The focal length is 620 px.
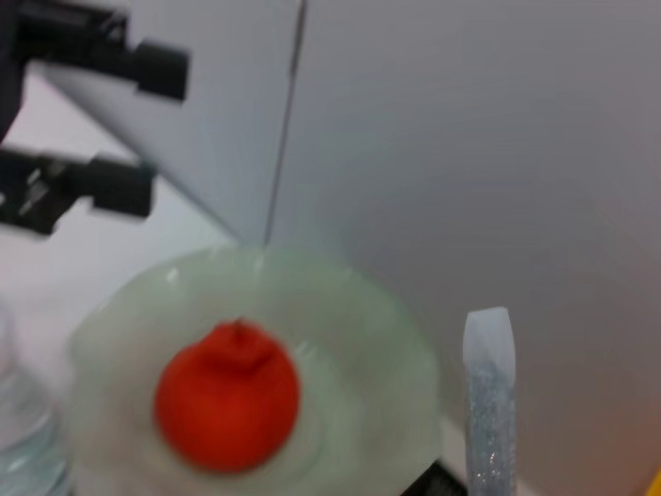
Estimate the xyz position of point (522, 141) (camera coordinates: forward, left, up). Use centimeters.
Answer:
(32.0, -9.4, 5.5)

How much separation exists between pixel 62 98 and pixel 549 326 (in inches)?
22.40

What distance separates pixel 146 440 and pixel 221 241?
20.6cm

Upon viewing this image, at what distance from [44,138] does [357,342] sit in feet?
1.259

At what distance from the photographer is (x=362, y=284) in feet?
1.443

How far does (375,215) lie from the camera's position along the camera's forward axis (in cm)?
41.3

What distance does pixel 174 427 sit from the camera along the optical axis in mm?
355

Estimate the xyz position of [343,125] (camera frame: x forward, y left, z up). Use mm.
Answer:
(405, -4, 80)

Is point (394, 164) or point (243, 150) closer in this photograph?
point (394, 164)

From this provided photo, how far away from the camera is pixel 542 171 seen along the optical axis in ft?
1.043

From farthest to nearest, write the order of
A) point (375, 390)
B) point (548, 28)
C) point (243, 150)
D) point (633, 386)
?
point (243, 150), point (375, 390), point (633, 386), point (548, 28)

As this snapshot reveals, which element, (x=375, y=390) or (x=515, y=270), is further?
(x=375, y=390)

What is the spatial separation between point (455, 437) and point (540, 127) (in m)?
0.221

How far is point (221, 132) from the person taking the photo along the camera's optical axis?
1.656 feet

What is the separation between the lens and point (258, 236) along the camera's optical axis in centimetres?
51.5

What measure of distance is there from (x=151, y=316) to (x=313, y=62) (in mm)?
194

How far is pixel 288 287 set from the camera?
447 millimetres

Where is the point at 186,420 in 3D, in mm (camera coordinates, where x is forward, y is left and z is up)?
(351, 84, -95)

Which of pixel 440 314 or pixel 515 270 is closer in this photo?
pixel 515 270

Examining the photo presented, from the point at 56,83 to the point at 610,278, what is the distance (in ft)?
2.034

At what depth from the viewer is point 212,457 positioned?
353 mm

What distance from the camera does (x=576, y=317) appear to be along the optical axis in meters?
0.335

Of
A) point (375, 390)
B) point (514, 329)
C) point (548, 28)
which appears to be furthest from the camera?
point (375, 390)
